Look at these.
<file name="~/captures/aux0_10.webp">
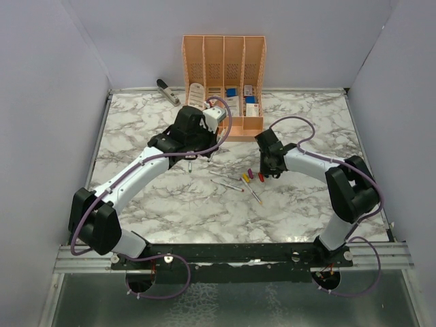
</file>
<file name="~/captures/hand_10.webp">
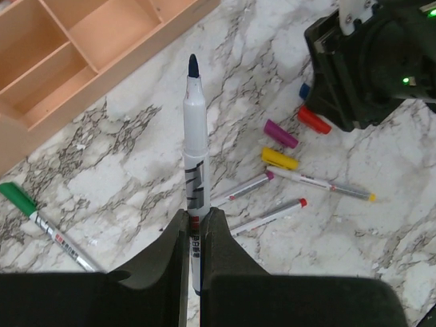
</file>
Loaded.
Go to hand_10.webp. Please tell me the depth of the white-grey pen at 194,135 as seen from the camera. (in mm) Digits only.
113

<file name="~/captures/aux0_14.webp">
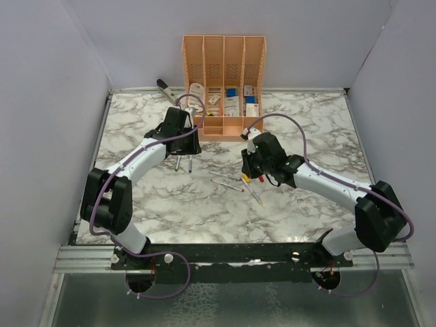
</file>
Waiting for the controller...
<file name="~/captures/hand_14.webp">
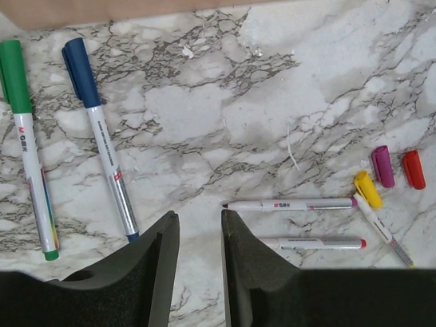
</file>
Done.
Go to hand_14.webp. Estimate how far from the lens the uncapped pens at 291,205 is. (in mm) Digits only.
265

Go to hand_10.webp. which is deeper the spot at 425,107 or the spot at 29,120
spot at 425,107

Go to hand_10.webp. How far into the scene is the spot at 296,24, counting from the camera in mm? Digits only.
370

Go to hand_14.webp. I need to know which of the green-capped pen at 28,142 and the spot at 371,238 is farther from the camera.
spot at 371,238

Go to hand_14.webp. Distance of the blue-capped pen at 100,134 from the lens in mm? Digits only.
206

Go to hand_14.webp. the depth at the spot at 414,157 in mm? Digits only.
302

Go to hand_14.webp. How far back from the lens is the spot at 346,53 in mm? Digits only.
269

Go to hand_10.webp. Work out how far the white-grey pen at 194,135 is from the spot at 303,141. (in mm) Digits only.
263

